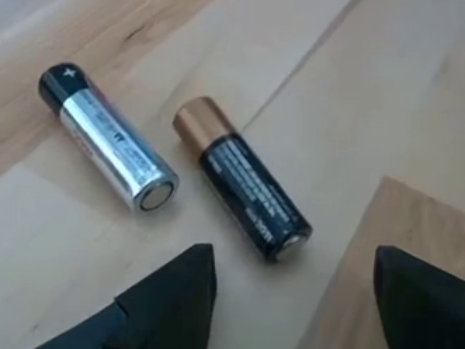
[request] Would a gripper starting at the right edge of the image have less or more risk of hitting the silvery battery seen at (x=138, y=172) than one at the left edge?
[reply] less
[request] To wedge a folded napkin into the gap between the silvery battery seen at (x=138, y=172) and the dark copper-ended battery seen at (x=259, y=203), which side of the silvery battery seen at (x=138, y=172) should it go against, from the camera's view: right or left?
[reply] right
